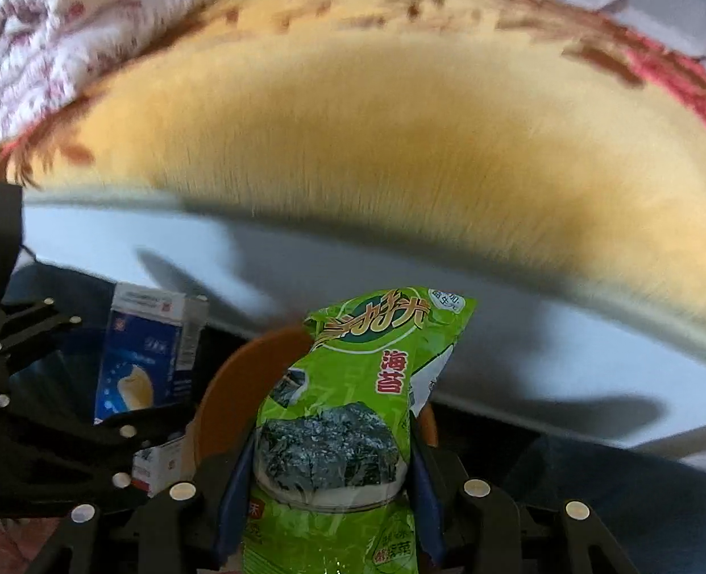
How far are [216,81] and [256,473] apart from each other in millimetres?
219

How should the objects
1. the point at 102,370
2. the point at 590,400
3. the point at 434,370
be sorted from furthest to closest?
the point at 590,400, the point at 102,370, the point at 434,370

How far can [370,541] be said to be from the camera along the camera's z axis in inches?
3.03

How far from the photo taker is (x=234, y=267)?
0.357m

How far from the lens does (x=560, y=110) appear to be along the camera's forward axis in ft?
0.429

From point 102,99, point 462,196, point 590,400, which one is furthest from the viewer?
point 590,400

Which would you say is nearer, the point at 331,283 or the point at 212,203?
the point at 212,203

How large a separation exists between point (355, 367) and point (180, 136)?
0.168m

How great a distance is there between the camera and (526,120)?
0.128 metres

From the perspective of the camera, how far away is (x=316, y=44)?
199mm

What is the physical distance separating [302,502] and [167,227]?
328mm

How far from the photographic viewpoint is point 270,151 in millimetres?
161

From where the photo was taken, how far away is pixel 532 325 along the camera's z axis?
0.240 metres

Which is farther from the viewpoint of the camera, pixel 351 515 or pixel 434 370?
pixel 434 370

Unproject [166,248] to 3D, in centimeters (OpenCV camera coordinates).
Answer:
(-21.9, -5.3, 37.4)

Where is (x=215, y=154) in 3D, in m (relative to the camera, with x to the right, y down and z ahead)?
(-0.073, -0.075, 0.172)

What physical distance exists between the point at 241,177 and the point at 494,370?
0.295 meters

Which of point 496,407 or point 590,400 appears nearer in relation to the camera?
point 590,400

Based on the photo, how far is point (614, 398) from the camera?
273 millimetres

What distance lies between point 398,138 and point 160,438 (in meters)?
0.175

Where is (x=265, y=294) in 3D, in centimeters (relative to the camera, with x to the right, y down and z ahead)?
(-9.8, 0.7, 38.8)

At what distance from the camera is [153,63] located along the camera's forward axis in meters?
0.260

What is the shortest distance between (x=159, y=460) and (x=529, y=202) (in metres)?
0.218
